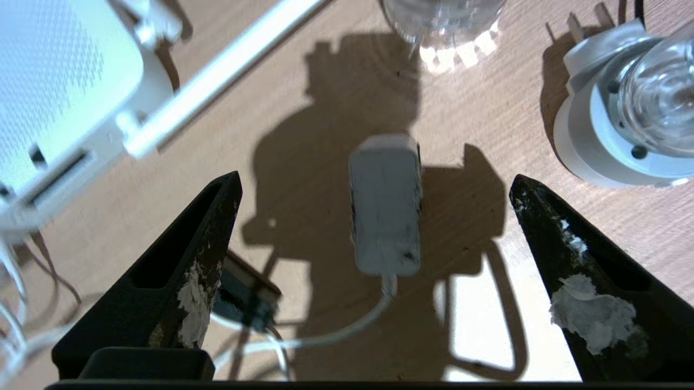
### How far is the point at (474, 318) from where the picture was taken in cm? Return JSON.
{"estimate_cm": 18.2}

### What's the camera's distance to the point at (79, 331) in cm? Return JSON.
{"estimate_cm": 6.2}

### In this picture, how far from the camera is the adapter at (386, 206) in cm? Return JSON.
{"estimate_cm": 14.2}

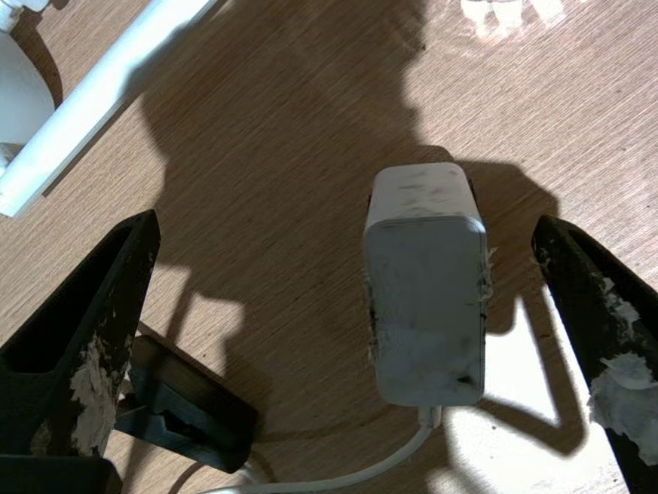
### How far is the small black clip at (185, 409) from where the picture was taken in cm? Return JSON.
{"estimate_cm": 16.5}

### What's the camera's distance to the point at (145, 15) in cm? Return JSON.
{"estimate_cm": 14.9}

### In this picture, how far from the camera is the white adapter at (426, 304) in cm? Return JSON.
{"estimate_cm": 11.7}

